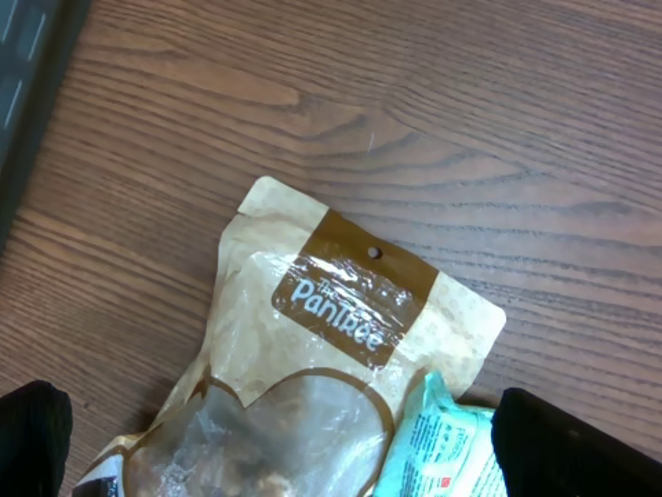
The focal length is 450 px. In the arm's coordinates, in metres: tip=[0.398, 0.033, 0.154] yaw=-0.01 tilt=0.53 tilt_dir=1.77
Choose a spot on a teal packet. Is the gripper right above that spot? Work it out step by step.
Teal packet: at (439, 464)
Where the gripper would land: (305, 330)
Error right in the picture ≈ 0.065 m
Error up in the picture ≈ -0.061 m
Picture right, in the arm's axes = (cos(yaw), sin(yaw)) = (cos(-0.01), sin(-0.01)) = (1.000, -0.010)
Picture up, in the arm's axes = (-sin(yaw), cos(yaw)) = (0.010, 1.000)
Move = error right × picture right + error up × picture up = 0.065 × (1.000, -0.010) + (-0.061) × (0.010, 1.000) = (0.064, -0.062) m
Goal = tip + move = (0.398, 0.033) + (0.064, -0.062) = (0.462, -0.029) m
Length of the move = √(0.064² + (-0.062)²) = 0.089 m
Lined up (within 0.02 m)? 0.089 ≥ 0.02, so no
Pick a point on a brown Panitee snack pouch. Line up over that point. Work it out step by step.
Brown Panitee snack pouch: at (341, 318)
Where the gripper would land: (305, 330)
Error right in the picture ≈ 0.018 m
Error up in the picture ≈ 0.006 m
Picture right, in the arm's axes = (cos(yaw), sin(yaw)) = (cos(-0.01), sin(-0.01)) = (1.000, -0.010)
Picture up, in the arm's axes = (-sin(yaw), cos(yaw)) = (0.010, 1.000)
Move = error right × picture right + error up × picture up = 0.018 × (1.000, -0.010) + 0.006 × (0.010, 1.000) = (0.018, 0.006) m
Goal = tip + move = (0.398, 0.033) + (0.018, 0.006) = (0.416, 0.039) m
Length of the move = √(0.018² + 0.006²) = 0.019 m
Lined up before the move (within 0.02 m)? 0.019 < 0.02, so yes
